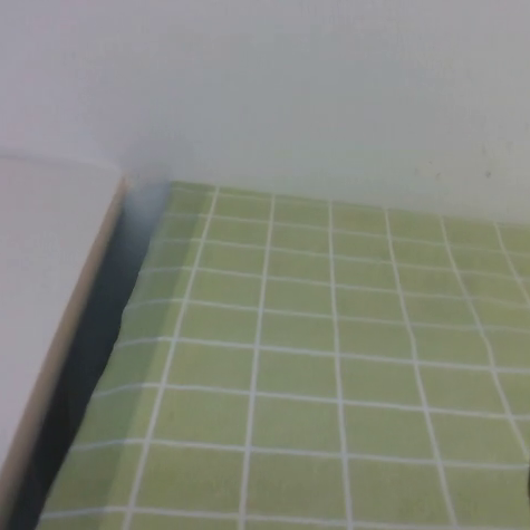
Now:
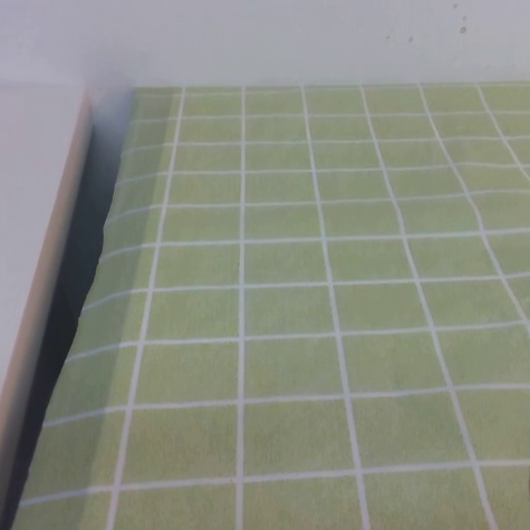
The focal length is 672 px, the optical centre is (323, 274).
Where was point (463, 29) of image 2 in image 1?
[487, 171]
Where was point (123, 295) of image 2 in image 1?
[134, 387]
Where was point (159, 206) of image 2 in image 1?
[179, 301]
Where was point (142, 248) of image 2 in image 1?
[158, 341]
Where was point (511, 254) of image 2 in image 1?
[520, 396]
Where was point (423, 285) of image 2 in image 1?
[432, 414]
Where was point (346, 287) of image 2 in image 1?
[355, 406]
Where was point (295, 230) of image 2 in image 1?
[309, 341]
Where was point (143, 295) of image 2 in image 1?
[154, 390]
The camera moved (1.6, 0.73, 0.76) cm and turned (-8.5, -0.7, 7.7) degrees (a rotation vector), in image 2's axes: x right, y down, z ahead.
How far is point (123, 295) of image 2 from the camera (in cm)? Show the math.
Same point in image 1: (134, 387)
Lens distortion: small
With the camera's turn undone = (134, 387) rotated by (8.5, 0.7, -7.7) degrees = (156, 310)
Shift in x = 156 - 123 = 33 px
Pixels from centre = 156 - 323 = -167 px
Depth = (focal length * move right - pixels from centre * move ahead) / shift = (672 * 1.6 - (-167) * 0.76) / 33 = (1075.2 - (-126.92)) / 33 = 1202.12 / 33 = 36.4 cm
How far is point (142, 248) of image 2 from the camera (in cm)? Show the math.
Same point in image 1: (158, 341)
Lens distortion: small
With the camera's turn undone = (158, 341) rotated by (8.5, 0.7, -7.7) degrees = (171, 262)
Shift in x = 171 - 142 = 29 px
Pixels from centre = 171 - 323 = -152 px
Depth = (focal length * move right - pixels from centre * move ahead) / shift = (672 * 1.6 - (-152) * 0.76) / 29 = (1075.2 - (-115.52)) / 29 = 1190.72 / 29 = 41.1 cm
